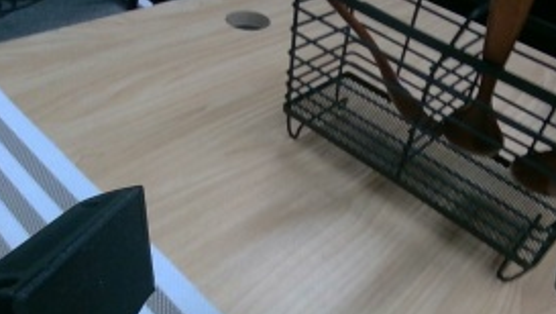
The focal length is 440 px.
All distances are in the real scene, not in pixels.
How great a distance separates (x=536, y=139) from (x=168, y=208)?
0.767ft

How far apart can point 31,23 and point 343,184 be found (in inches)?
68.61

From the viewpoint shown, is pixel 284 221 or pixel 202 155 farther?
pixel 202 155

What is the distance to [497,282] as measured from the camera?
10.40 inches

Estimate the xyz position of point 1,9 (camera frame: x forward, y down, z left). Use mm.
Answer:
(1763, -541, 1018)

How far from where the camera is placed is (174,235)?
277mm

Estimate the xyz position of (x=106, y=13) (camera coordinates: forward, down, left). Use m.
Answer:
(1.818, -0.552, 0.657)

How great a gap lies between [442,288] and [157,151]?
220mm

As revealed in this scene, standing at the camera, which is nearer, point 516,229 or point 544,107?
point 516,229

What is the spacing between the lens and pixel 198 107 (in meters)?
0.38

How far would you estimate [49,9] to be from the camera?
1.81 meters

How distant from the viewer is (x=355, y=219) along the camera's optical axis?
11.68 inches

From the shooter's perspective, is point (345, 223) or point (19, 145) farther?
point (19, 145)

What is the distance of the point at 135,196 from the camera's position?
8.8 centimetres

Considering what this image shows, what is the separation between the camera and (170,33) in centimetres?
47.2

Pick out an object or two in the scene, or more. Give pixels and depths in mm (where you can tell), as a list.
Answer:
- caddy (451, 100)
- wooden spoons (493, 60): 202 mm

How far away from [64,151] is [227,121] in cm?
12.0

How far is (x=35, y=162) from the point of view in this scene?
12.46 inches
